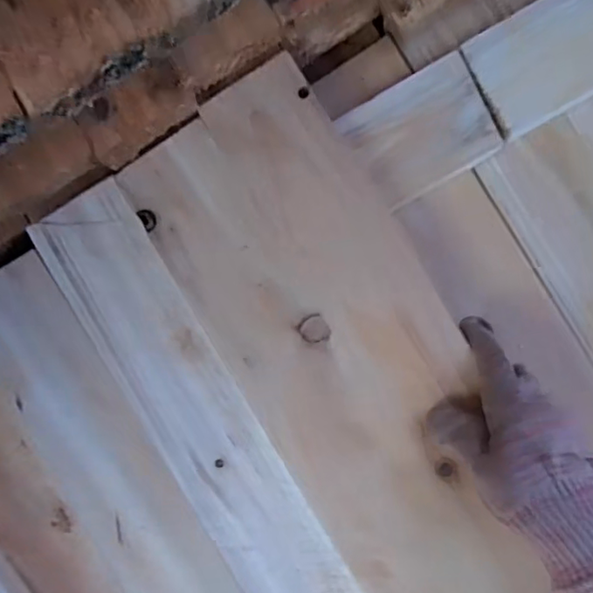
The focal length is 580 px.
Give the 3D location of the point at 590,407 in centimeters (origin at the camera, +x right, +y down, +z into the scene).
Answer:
(20.9, 7.8, 39.4)

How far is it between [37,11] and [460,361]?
305 mm

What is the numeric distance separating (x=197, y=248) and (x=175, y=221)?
2.4cm

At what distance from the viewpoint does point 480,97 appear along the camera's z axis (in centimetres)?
40.5

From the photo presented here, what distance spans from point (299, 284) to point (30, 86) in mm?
184

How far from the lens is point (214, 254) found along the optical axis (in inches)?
15.76

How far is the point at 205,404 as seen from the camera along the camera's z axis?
1.307 feet

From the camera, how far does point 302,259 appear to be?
39.1 centimetres

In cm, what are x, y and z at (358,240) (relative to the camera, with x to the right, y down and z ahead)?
(4.2, -3.6, 38.8)

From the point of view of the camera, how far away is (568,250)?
40.6 cm

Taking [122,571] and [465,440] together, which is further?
[122,571]

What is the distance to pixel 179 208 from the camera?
0.408 meters

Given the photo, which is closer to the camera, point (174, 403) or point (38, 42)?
point (38, 42)

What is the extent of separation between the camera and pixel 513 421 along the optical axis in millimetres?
323

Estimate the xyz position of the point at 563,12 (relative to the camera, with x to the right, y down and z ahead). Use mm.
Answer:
(180, -189, 397)

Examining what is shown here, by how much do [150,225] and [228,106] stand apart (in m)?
0.095

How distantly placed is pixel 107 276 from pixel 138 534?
17.8 centimetres

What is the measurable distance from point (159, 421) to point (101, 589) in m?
0.122

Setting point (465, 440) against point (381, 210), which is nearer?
point (465, 440)

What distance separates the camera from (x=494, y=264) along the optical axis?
413 millimetres

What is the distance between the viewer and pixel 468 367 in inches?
14.52
